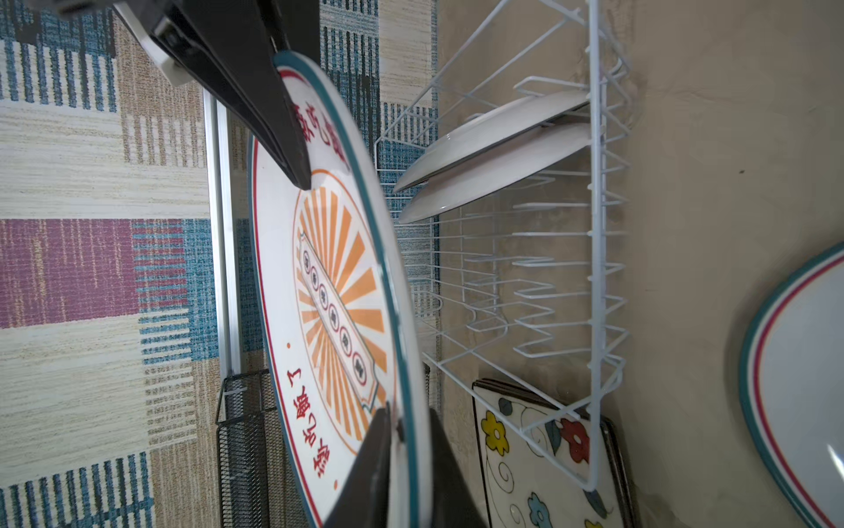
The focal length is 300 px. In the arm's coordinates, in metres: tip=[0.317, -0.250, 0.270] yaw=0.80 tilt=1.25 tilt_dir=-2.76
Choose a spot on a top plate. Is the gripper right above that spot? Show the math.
Top plate: at (514, 118)
Spot straight below the gripper: (794, 333)
Offset right in the picture ≈ -0.082 m
Offset up in the picture ≈ 0.130 m
Picture right, in the arm's axes = (cos(yaw), sin(yaw)) = (cos(0.80), sin(0.80)) = (0.697, 0.717)
Picture up, in the arm's axes = (-sin(yaw), cos(yaw)) = (-0.717, 0.697)
Move = offset right × picture right + offset up × picture up = -0.082 × (0.697, 0.717) + 0.130 × (-0.717, 0.697) = (-0.150, 0.032) m
New position = tip + move = (0.317, -0.250) + (-0.150, 0.032) = (0.167, -0.218) m
Length of the move = √((-0.150)² + 0.032²) = 0.153 m
Lined up (within 0.02 m)? 0.153 ≥ 0.02, so no
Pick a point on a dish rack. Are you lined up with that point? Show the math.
Dish rack: at (479, 251)
Spot straight below the gripper: (794, 333)
Offset right in the picture ≈ -0.314 m
Offset up in the picture ≈ 0.031 m
Picture right, in the arm's axes = (cos(yaw), sin(yaw)) = (cos(0.80), sin(0.80)) = (0.697, 0.717)
Picture up, in the arm's axes = (-sin(yaw), cos(yaw)) = (-0.717, 0.697)
Move = offset right × picture right + offset up × picture up = -0.314 × (0.697, 0.717) + 0.031 × (-0.717, 0.697) = (-0.241, -0.204) m
New position = tip + move = (0.317, -0.250) + (-0.241, -0.204) = (0.076, -0.454) m
Length of the move = √((-0.241)² + (-0.204)²) = 0.316 m
Lined up (within 0.02 m)? 0.316 ≥ 0.02, so no
